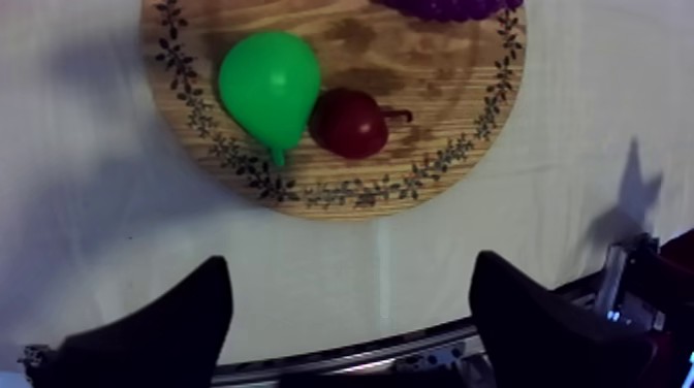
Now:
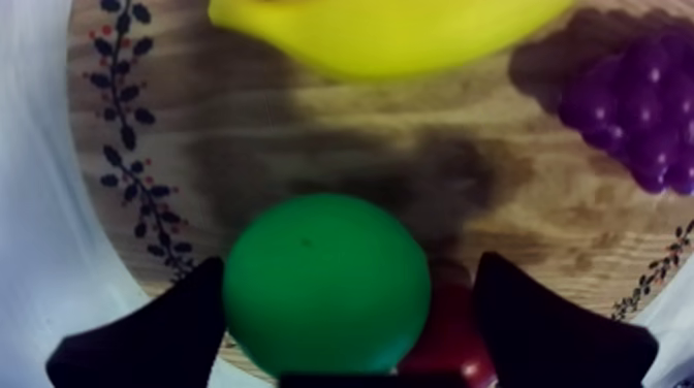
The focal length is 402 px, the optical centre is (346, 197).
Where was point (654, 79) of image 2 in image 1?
out of view
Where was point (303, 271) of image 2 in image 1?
[264, 41]
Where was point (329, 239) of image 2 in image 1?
[273, 32]
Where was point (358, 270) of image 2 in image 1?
[286, 38]
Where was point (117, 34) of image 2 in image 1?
out of view
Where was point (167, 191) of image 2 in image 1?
[192, 59]
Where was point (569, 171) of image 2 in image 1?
[397, 31]
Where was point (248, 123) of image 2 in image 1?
[231, 23]
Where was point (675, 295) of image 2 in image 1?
[538, 128]
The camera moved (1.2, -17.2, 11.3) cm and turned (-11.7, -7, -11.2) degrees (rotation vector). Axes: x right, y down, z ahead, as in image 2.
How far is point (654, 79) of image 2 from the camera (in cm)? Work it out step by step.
Same point in image 1: out of view, so can't triangulate
Estimated depth ≈ 9.6 cm
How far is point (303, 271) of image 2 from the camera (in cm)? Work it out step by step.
Same point in image 1: (264, 41)
Lens distortion: too large to triangulate
Estimated depth ≈ 10.3 cm
